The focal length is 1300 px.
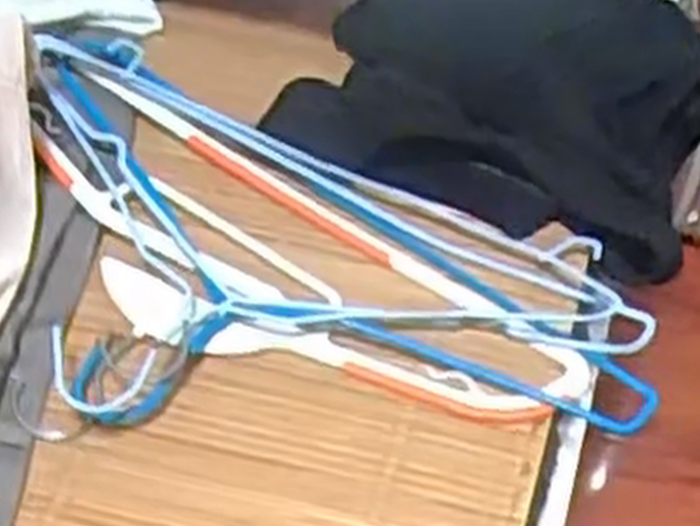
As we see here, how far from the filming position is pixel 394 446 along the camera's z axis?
652 mm

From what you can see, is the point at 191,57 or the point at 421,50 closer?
the point at 421,50

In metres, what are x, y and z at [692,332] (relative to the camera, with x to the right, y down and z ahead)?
(0.323, 0.066, 1.232)

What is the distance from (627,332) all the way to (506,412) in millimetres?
84

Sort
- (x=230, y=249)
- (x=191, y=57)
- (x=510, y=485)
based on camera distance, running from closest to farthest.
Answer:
(x=510, y=485), (x=230, y=249), (x=191, y=57)

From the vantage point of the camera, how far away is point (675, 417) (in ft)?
3.797

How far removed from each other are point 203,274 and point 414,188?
0.135 m

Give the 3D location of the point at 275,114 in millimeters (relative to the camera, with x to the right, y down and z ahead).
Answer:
(-45, -89, 798)

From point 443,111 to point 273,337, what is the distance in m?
0.179

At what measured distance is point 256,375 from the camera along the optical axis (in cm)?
67.7

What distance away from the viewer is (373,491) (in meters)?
0.634

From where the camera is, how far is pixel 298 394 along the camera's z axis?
67.0 centimetres

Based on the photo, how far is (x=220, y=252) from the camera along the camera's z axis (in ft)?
2.382

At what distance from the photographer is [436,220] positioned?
2.470 feet

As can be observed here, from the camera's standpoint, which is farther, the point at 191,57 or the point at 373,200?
the point at 191,57

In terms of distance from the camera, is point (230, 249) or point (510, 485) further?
point (230, 249)

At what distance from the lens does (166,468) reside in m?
0.640

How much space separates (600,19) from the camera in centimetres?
82.7

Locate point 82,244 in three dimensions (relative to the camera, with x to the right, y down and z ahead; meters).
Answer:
(-0.151, -0.010, 0.738)

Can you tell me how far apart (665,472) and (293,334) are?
55.3cm

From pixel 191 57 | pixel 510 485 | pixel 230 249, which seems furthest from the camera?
pixel 191 57

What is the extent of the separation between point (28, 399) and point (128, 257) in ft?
0.332

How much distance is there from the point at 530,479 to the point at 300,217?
8.56 inches
